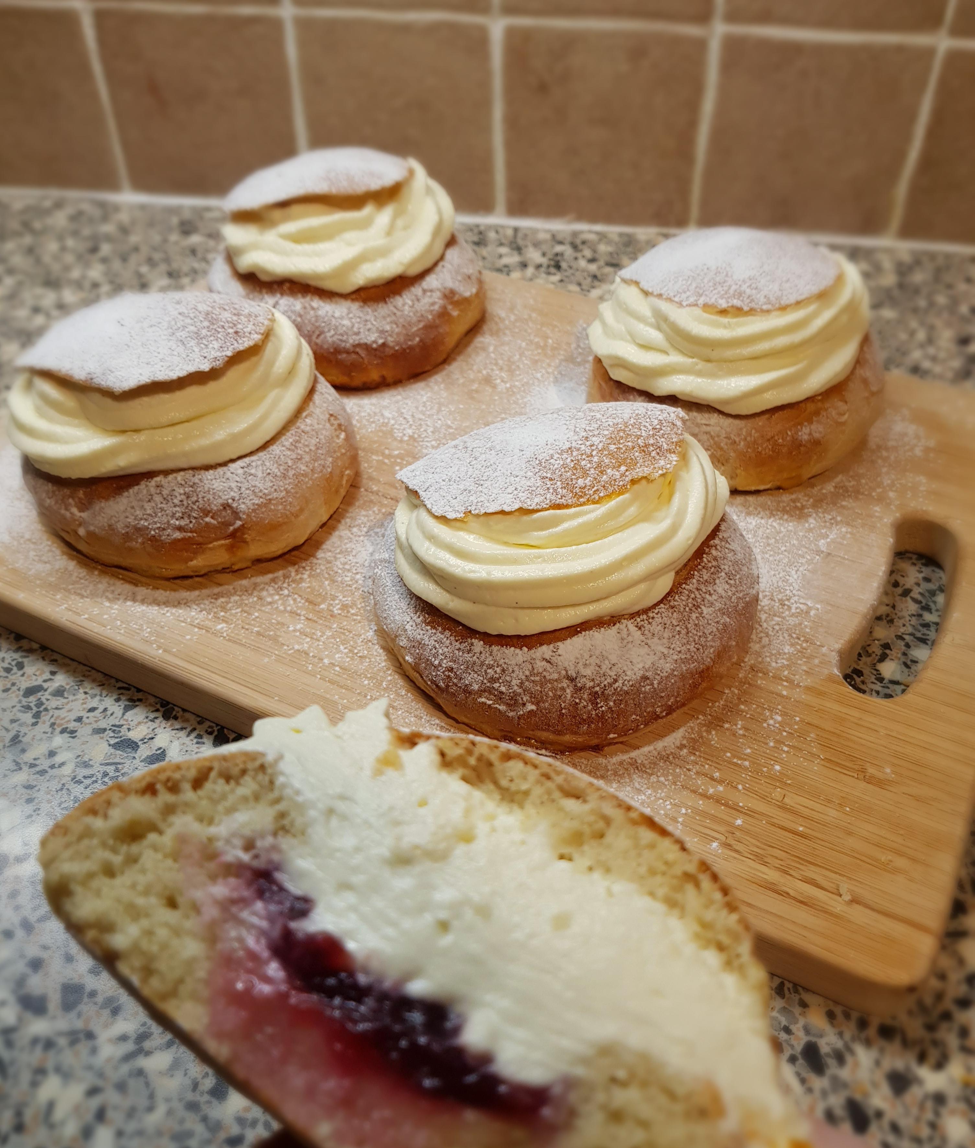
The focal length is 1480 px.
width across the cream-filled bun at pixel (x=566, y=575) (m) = 0.09
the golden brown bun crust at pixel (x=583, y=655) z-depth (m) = 0.35
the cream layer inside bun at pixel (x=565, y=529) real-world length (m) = 0.08
